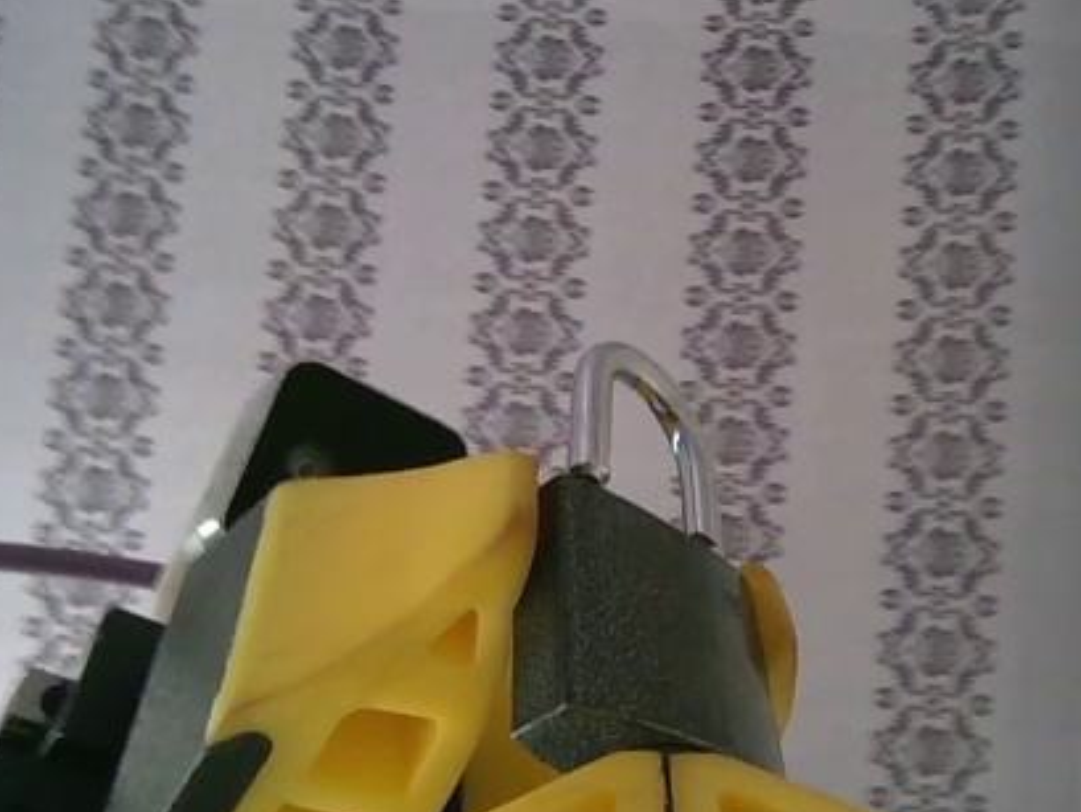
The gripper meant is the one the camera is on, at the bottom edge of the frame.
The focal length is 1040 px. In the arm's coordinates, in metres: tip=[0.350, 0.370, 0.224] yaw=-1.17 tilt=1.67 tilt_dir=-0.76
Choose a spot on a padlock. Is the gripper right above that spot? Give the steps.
Padlock: pixel (638, 654)
Going straight down, the gripper lands at: (665, 806)
Error right in the picture ~ 0.015 m, after correcting for the viewing angle (in raw pixels, the point is left of the landing spot)
Error up in the picture ~ -0.001 m
Picture right, in the arm's axes = (cos(yaw), sin(yaw)) = (cos(-1.17), sin(-1.17)) = (0.390, -0.921)
Picture up, in the arm's axes = (-sin(yaw), cos(yaw)) = (0.921, 0.390)
Move = error right * picture right + error up * picture up = 0.015 * (0.390, -0.921) + (-0.001) * (0.921, 0.390) = (0.005, -0.014) m
New position = tip + move = (0.350, 0.370) + (0.005, -0.014) = (0.355, 0.356) m
Length of the move = sqrt(0.005**2 + (-0.014)**2) = 0.015 m
Lined up (within 0.02 m)? 0.015 < 0.02, so yes
